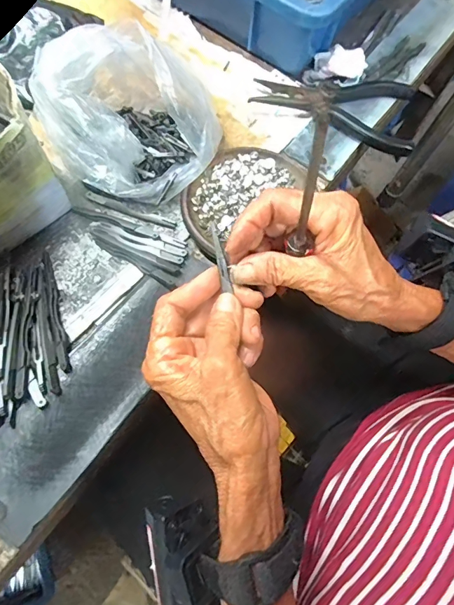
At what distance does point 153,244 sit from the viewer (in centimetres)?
32.1

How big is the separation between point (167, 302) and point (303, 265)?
8.3 centimetres

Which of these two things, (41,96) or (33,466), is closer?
(33,466)

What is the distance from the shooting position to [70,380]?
0.909ft

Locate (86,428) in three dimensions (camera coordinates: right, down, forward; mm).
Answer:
(-90, 81, 266)

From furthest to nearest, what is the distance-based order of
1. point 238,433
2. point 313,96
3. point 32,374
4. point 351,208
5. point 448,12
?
point 448,12, point 313,96, point 32,374, point 351,208, point 238,433

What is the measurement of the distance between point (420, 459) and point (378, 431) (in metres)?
0.06

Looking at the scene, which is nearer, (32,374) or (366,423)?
(32,374)

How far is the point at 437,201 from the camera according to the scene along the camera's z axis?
1227 millimetres

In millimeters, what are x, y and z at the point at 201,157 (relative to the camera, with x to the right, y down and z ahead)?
(-21, -120, 343)

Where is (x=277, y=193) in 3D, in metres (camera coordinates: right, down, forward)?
(0.029, -0.062, 0.234)

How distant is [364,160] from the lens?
1226mm

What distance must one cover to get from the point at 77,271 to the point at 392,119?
3.851 feet

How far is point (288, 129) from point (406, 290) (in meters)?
0.21

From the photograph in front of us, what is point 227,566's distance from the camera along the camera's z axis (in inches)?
8.51

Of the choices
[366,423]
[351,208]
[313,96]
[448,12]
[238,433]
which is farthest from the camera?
[448,12]

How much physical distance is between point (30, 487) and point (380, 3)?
1.911ft

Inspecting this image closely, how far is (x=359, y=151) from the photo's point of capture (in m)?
0.40

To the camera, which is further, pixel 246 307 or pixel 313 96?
pixel 313 96

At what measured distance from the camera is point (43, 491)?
251 mm

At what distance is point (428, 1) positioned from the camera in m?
0.47

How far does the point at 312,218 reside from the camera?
237 mm

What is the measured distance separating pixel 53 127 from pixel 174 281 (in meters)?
0.14
